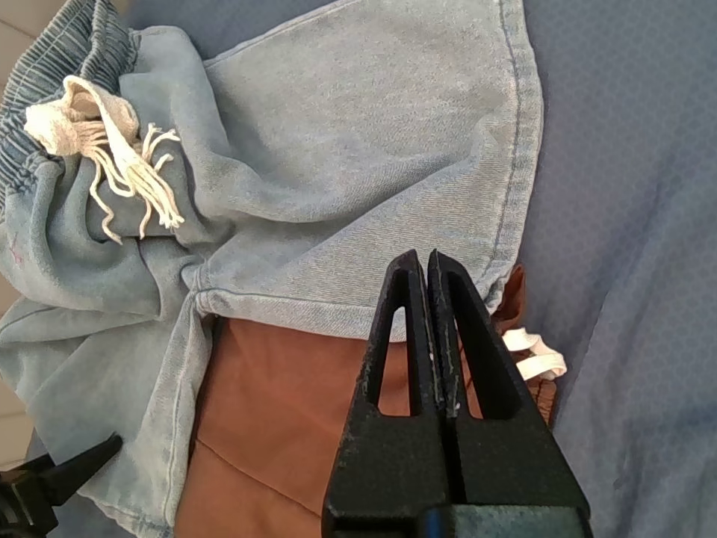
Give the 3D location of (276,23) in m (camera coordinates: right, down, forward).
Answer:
(-0.064, -0.193, 0.381)

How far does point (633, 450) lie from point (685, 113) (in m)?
0.170

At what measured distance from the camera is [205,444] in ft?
1.213

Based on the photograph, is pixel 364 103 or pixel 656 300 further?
pixel 364 103

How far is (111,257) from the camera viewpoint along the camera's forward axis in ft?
1.199

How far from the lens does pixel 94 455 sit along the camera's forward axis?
15.48 inches

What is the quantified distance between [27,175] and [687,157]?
42.1 cm

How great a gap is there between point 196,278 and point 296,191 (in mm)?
97

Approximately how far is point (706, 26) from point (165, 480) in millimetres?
450

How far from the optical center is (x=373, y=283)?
0.285 m

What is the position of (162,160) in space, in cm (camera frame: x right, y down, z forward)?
(-13.8, -7.7, 34.6)

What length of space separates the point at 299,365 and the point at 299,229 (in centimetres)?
9.4

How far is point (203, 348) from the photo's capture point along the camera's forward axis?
35.1 cm

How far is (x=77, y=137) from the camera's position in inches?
13.87

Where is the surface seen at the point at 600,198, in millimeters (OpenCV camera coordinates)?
(128, -37, 245)

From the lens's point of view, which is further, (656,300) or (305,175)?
(305,175)

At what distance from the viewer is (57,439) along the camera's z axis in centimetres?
43.2

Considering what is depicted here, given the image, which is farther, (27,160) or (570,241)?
(27,160)

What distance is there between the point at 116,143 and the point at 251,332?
16.3cm

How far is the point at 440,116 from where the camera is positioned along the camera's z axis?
0.290m

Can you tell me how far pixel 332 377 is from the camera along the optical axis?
312 millimetres
